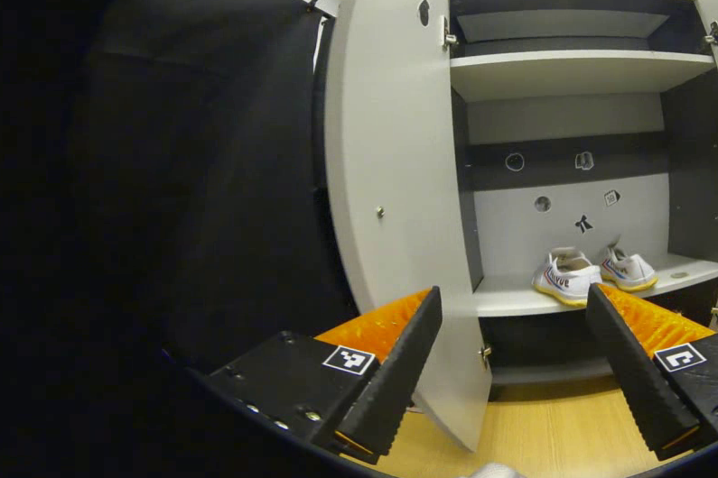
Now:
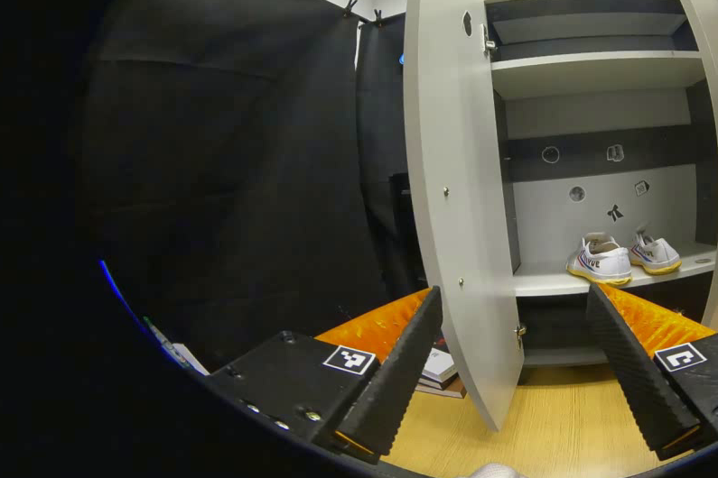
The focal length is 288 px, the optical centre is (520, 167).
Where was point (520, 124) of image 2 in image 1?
[483, 129]
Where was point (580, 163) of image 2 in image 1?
[546, 171]
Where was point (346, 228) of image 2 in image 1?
[300, 237]
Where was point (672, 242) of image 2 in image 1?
[647, 257]
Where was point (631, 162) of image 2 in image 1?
[601, 171]
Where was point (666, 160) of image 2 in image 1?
[638, 168]
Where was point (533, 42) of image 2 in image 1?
[501, 41]
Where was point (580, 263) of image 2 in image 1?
[547, 280]
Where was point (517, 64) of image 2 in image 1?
[480, 61]
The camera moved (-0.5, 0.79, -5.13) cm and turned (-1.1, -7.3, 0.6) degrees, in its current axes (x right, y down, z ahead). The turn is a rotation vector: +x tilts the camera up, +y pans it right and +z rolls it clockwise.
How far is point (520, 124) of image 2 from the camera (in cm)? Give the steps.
In image 1: (483, 129)
Lens distortion: small
Without the rotation = (483, 129) rotated by (1.1, 7.3, -0.6) degrees = (519, 124)
Shift in x = 519 - 520 = -1 px, too small to triangulate
Depth by eye ~ 69.9 cm
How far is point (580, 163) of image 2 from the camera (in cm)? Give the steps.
In image 1: (546, 171)
Lens distortion: small
Without the rotation = (546, 171) rotated by (1.1, 7.3, -0.6) degrees = (584, 165)
Shift in x = 584 - 580 = 4 px, too small to triangulate
Depth by eye ~ 68.7 cm
